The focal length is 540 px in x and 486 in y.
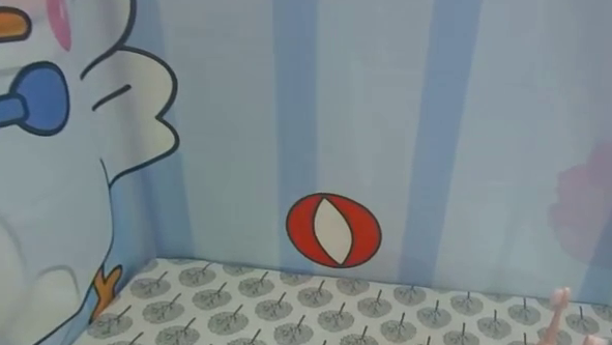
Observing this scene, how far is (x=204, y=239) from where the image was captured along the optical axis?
0.864 meters

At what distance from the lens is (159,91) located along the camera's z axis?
76.5cm

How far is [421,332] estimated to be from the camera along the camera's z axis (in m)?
0.693

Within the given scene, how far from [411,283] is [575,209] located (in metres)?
0.275

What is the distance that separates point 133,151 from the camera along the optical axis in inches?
31.23

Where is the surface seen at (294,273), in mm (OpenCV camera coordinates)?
(-17, 173, 838)

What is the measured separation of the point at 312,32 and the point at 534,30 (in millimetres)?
262

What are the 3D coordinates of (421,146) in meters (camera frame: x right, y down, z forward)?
(0.151, -0.038, 0.707)

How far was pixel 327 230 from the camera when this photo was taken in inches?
31.54

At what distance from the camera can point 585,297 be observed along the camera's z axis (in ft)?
2.450

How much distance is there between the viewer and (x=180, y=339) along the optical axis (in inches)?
27.19

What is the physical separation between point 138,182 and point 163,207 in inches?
2.10

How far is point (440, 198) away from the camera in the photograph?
731 millimetres

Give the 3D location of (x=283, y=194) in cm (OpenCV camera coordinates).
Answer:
(-3.0, 3.6, 79.9)

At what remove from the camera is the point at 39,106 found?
1.918 ft
